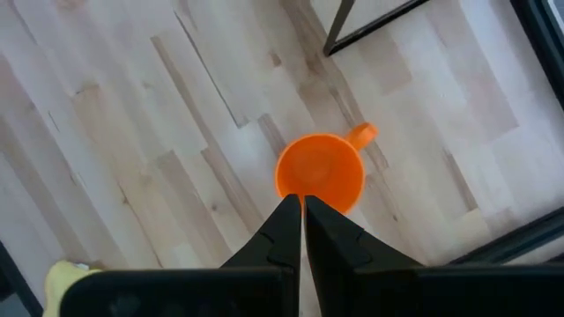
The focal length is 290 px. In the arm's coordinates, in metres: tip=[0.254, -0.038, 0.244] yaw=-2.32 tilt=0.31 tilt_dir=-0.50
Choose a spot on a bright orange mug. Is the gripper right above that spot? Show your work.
Bright orange mug: at (320, 172)
Spot straight below the gripper: (305, 160)
Error right in the picture ≈ 0.019 m
Error up in the picture ≈ -0.014 m
Picture right, in the arm's axes = (cos(yaw), sin(yaw)) = (cos(-2.32), sin(-2.32)) = (-0.681, -0.732)
Picture up, in the arm's axes = (-sin(yaw), cos(yaw)) = (0.732, -0.681)
Move = error right · picture right + error up · picture up = 0.019 · (-0.681, -0.732) + (-0.014) · (0.732, -0.681) = (-0.023, -0.004) m
Target = tip + move = (0.254, -0.038) + (-0.023, -0.004) = (0.231, -0.042) m
Length of the move = √((-0.023)² + (-0.004)²) = 0.023 m
Lined up (within 0.02 m)? 0.023 ≥ 0.02, so no
